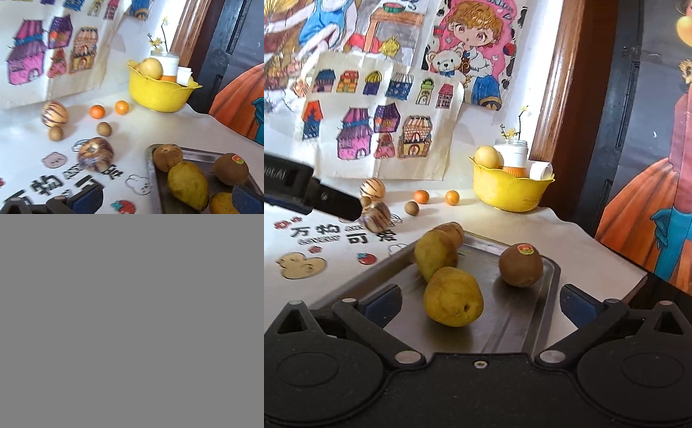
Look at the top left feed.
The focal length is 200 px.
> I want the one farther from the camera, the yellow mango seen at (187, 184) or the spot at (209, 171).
spot at (209, 171)
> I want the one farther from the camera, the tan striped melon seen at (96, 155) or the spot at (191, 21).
spot at (191, 21)
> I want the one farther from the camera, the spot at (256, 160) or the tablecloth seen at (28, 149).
spot at (256, 160)
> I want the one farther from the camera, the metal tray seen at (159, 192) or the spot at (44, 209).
metal tray seen at (159, 192)
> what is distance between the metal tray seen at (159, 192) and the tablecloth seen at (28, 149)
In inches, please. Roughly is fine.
8
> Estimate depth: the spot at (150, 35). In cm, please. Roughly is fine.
59
